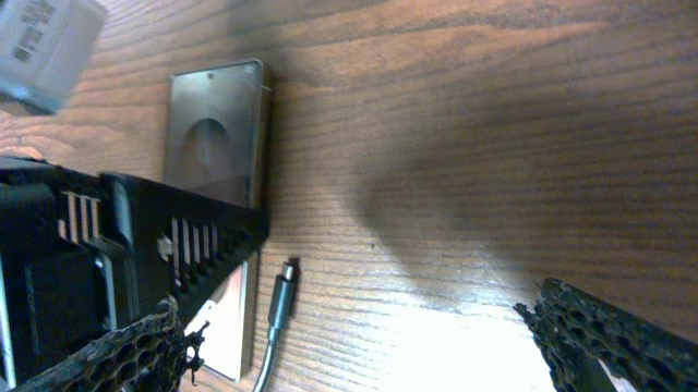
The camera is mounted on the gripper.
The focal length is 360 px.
range to the point at <337, 183>: 16.0 centimeters.
the point at <678, 245> range from camera: 9.8 centimeters.
closer one (the point at <303, 167>, the point at <171, 313>): The point at <171, 313>.
the point at <663, 230> observed depth: 10.0 centimeters.
closer to viewer the point at <360, 225> vs the point at <115, 195>: The point at <115, 195>.
true distance the point at <337, 183> to the point at <360, 225>: 2.2 centimeters.
